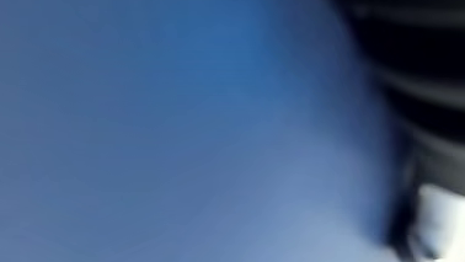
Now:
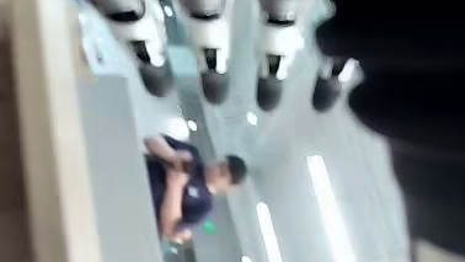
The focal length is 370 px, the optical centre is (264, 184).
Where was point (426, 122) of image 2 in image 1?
on the gripper
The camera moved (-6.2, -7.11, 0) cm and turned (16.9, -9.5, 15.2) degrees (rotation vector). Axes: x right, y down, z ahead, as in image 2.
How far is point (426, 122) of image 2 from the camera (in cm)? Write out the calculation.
Match in image 1: it moves with the camera, so can't triangulate
Depth ≈ 5.9 cm
